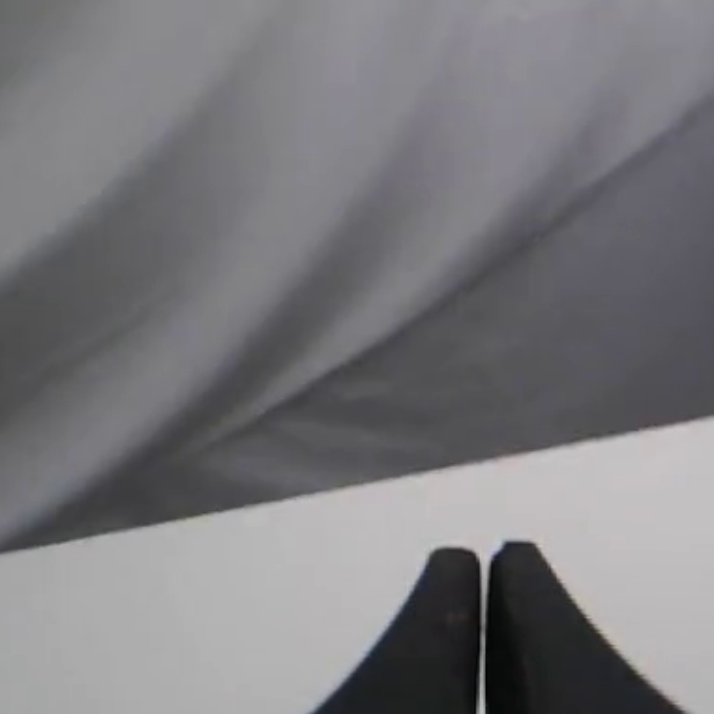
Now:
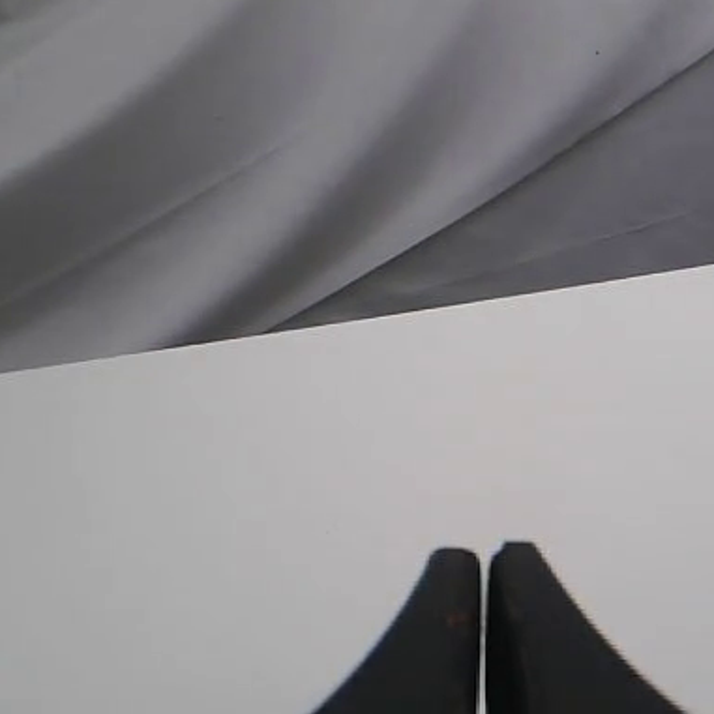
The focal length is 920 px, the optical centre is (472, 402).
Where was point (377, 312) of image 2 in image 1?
[325, 420]
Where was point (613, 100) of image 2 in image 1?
[548, 216]
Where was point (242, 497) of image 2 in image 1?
out of view
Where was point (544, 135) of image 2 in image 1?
[483, 251]
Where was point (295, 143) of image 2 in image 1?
[237, 269]
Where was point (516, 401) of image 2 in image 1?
hidden
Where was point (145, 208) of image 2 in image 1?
[86, 338]
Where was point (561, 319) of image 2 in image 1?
[512, 501]
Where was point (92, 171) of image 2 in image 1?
[31, 306]
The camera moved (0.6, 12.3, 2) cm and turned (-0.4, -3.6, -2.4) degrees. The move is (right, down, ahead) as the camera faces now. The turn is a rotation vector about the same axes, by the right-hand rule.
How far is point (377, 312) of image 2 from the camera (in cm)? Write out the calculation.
Same point in image 1: (325, 420)
Lens distortion: small
With the camera's turn undone = (325, 420) rotated by (0.4, 3.6, 2.4) degrees = (383, 409)
Disparity in y = 409 - 312 = 97 px
Pixels from centre = 409 - 402 = 7 px
Depth = (focal length · move down - pixels from centre · move ahead) / disparity = (920 · 12.3 - 7 · 2) / 97 = (11316 - 14) / 97 = 11302 / 97 = 116.5 cm
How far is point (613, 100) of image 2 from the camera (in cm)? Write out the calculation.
Same point in image 1: (548, 216)
Lens distortion: small
With the camera's turn undone = (548, 216) rotated by (0.4, 3.6, 2.4) degrees = (615, 212)
Disparity in y = 212 - 100 = 112 px
Pixels from centre = 212 - 402 = -190 px
Depth = (focal length · move down - pixels from centre · move ahead) / disparity = (920 · 12.3 - (-190) · 2) / 112 = (11316 - (-380)) / 112 = 11696 / 112 = 104.4 cm
